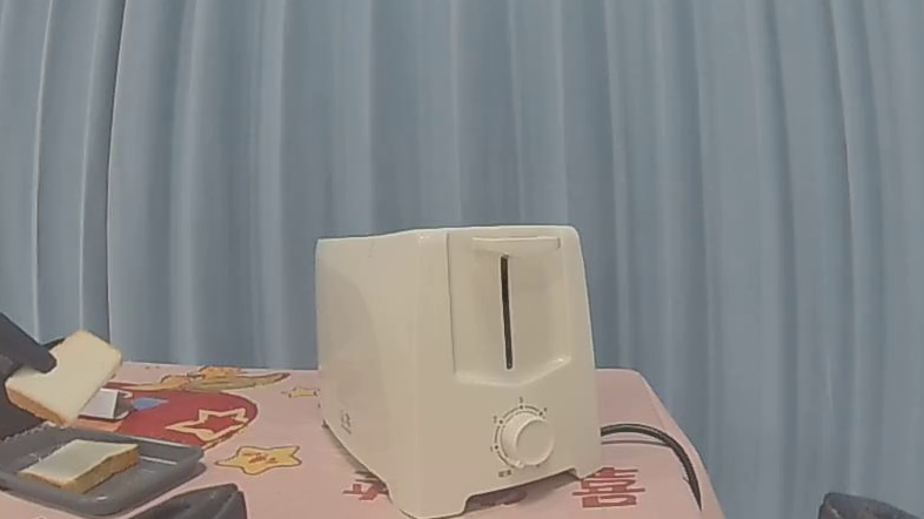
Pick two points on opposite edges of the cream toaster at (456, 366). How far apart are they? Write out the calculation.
True size ≈ 15.1 cm
Endpoints: (442, 229), (470, 499)
Size in the image = sqrt((470 - 442)^2 + (499 - 229)^2) = 271 px
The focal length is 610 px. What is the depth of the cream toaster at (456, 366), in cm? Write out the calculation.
Distance from the camera = focal length * true size / size in the image = 610 * 15.1 / 271 = 34.0 cm
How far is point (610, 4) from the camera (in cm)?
121.8
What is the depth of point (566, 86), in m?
1.186
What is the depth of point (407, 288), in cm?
33.0
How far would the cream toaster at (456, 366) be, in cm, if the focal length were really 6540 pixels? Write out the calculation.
Distance from the camera = focal length * true size / size in the image = 6540 * 15.1 / 271 = 364.4 cm
